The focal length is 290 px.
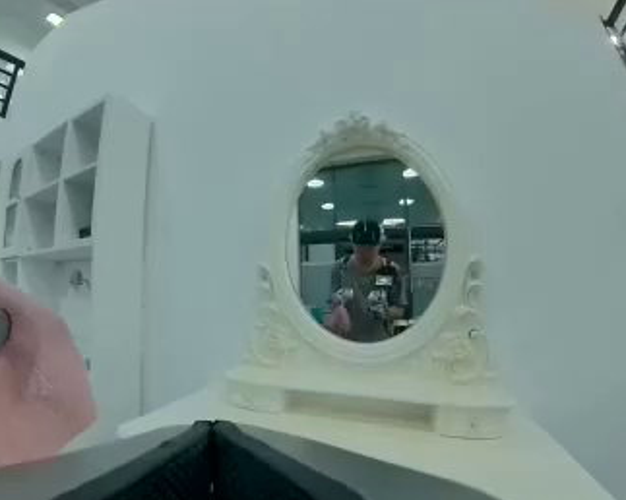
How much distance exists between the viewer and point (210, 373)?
949 millimetres

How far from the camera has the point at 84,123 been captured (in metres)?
1.027

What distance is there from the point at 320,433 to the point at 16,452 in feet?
2.173

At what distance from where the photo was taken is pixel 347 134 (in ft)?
2.927

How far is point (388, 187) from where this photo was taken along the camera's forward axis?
0.900 m

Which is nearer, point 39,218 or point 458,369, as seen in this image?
point 458,369

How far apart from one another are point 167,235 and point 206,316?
37.7cm

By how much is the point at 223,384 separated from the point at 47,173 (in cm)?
144.4

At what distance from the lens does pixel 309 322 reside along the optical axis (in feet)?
2.862

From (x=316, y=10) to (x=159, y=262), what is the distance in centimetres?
118.7

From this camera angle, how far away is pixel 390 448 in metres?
0.579

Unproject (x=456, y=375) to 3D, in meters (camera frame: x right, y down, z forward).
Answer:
(0.393, 0.314, 0.757)

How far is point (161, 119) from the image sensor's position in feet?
3.848

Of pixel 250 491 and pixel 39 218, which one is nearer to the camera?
pixel 250 491

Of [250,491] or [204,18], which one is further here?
[204,18]

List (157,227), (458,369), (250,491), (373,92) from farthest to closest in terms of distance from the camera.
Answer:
(157,227) → (373,92) → (458,369) → (250,491)

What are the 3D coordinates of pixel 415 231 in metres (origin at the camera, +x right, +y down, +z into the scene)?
(0.290, -0.053, 0.867)

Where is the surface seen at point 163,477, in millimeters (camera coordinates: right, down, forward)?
(-37, 64, 61)

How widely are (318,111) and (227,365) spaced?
0.916 m

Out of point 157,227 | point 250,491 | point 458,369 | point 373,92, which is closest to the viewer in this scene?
point 250,491

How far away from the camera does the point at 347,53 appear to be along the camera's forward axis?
3.180ft

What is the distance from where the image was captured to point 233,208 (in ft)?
3.333

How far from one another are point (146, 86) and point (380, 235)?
1.329 meters
